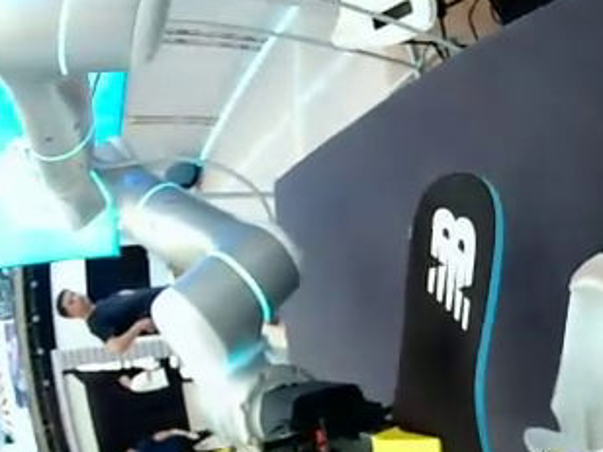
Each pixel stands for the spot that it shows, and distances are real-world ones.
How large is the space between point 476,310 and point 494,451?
1.238ft

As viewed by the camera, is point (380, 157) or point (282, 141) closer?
point (380, 157)

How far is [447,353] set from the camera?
0.192 m

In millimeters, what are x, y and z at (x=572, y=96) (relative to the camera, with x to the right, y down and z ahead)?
(271, -151, 354)

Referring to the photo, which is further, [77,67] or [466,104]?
[466,104]

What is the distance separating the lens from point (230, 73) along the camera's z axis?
412.9cm

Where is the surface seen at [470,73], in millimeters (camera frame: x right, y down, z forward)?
(211, -211, 492)

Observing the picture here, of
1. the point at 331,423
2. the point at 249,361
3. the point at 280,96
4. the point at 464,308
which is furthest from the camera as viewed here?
the point at 280,96

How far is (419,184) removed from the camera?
582 millimetres

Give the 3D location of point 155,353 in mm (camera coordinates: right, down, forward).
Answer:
(-2805, 2218, 7167)

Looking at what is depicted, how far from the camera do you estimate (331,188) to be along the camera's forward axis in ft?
2.721

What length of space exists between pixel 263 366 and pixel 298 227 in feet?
1.966

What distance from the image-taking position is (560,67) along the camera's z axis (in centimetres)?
36.6

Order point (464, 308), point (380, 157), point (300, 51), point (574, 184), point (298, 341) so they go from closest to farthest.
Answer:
1. point (464, 308)
2. point (574, 184)
3. point (380, 157)
4. point (298, 341)
5. point (300, 51)

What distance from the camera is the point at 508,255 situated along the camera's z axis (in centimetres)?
43.3

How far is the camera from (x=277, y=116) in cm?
333.5

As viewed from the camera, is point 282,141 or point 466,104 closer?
point 466,104

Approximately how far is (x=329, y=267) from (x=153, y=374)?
7.140 metres

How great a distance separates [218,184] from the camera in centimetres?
494.6

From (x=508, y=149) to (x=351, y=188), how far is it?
35.3 centimetres

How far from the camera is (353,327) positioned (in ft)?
2.439

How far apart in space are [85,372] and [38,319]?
1.417 meters

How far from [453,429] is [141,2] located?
0.391m
